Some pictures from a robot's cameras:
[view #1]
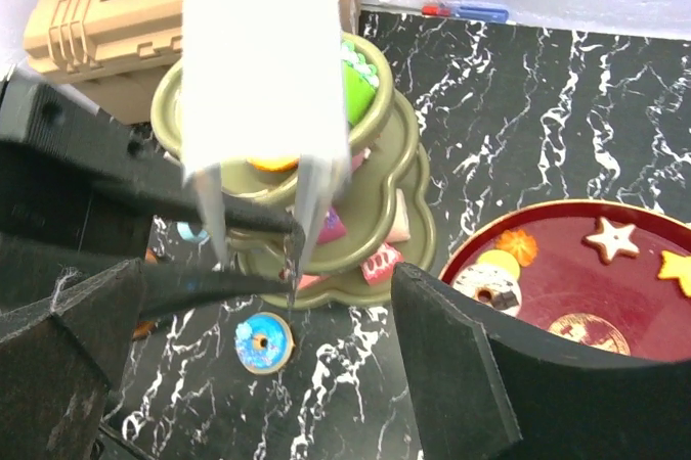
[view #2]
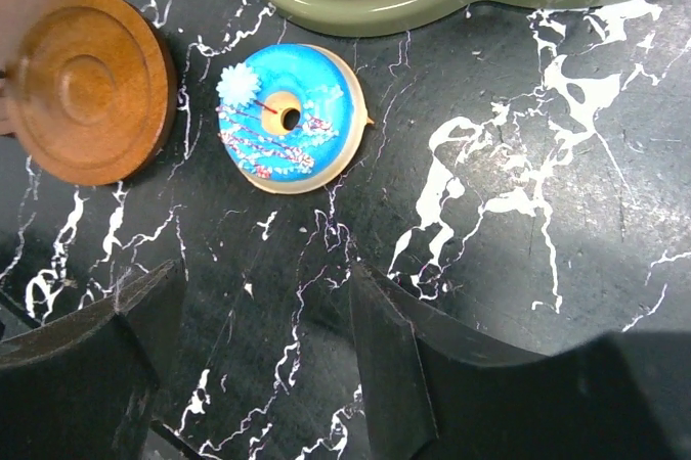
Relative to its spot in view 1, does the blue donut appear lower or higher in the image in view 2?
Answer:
Higher.
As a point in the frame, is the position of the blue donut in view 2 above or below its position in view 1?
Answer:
Above.
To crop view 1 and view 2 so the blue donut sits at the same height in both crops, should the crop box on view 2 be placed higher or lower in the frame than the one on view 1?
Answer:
Higher.
